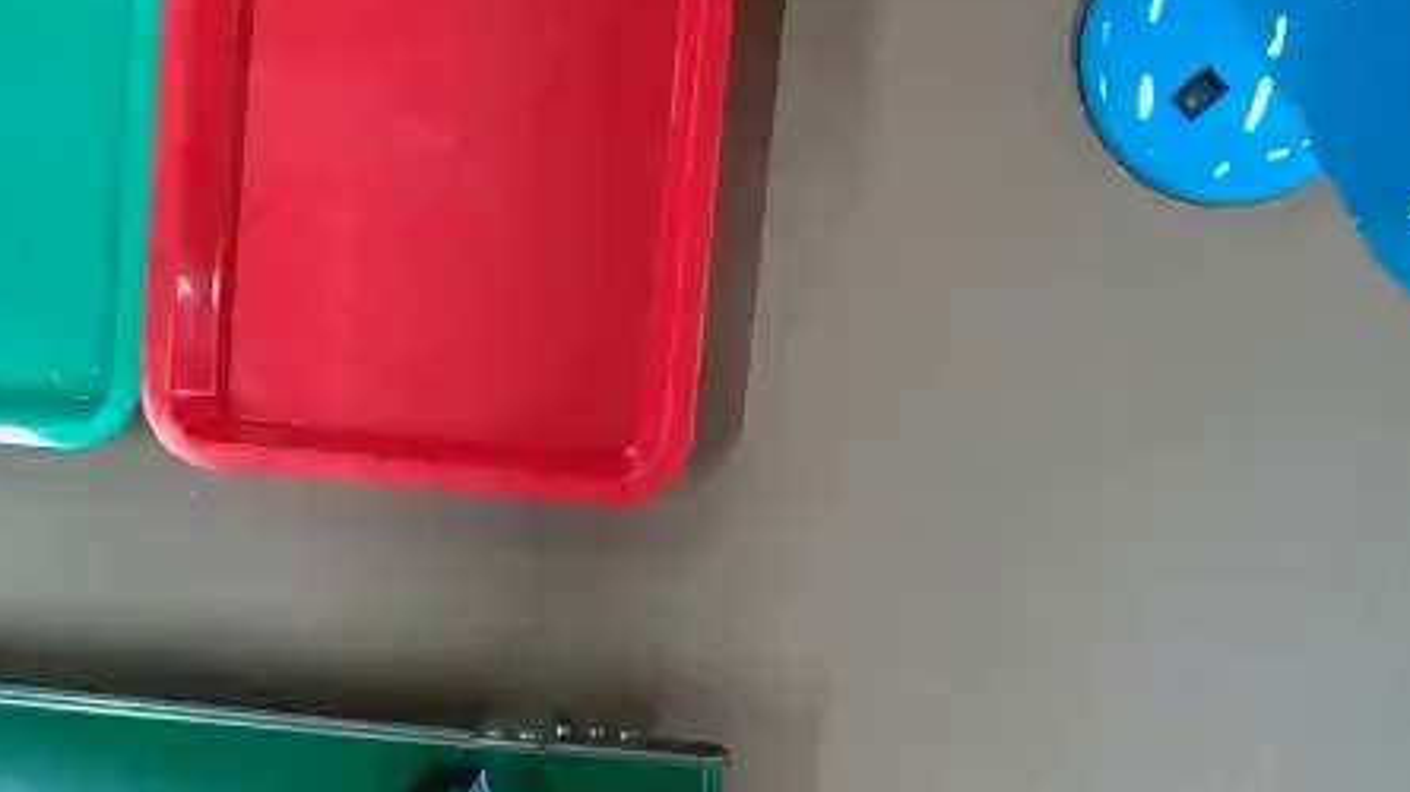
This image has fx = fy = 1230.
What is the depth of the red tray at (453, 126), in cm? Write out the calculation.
Physical span ≈ 26.1 cm
Edges: (162, 106), (719, 146)
Span in the image = √((719 − 162)² + (146 − 106)²) = 558 px
Distance = focal length × physical span ÷ span in the image = 1230 × 26.1 ÷ 558 = 57.5 cm
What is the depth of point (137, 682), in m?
0.63
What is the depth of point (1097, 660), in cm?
59.9
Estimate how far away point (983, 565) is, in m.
0.60
